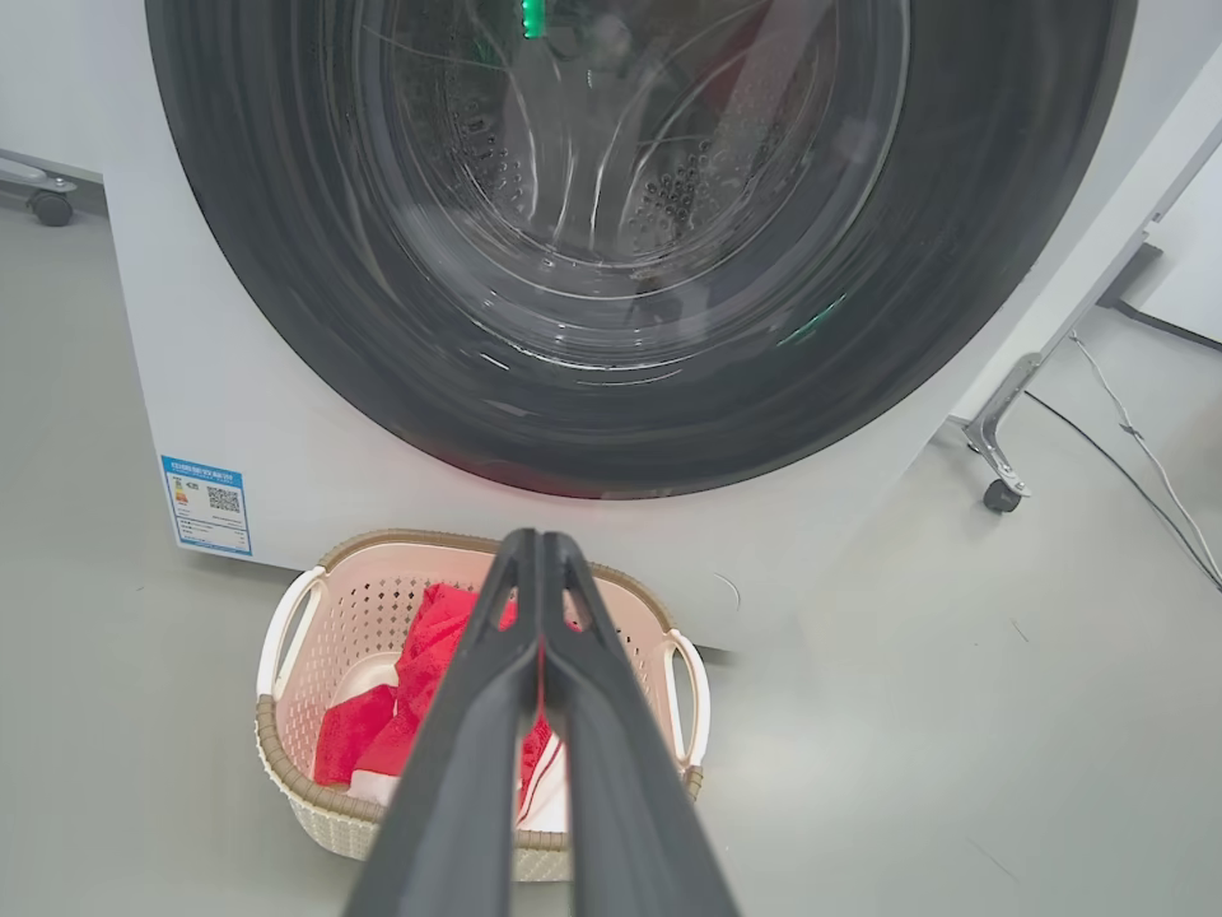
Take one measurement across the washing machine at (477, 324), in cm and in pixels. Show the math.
Real size ≈ 55.0 cm
Edges: (130, 324), (984, 324)
Size in pixels = 984 - 130 = 854 px
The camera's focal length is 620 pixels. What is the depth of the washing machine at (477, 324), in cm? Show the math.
Distance = focal length × real size / size in pixels = 620 × 55.0 / 854 = 39.9 cm
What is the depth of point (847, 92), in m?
0.319
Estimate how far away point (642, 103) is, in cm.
34.9
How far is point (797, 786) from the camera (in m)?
0.642
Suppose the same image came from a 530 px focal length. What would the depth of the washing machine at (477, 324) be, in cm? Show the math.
Distance = focal length × real size / size in pixels = 530 × 55.0 / 854 = 34.1 cm
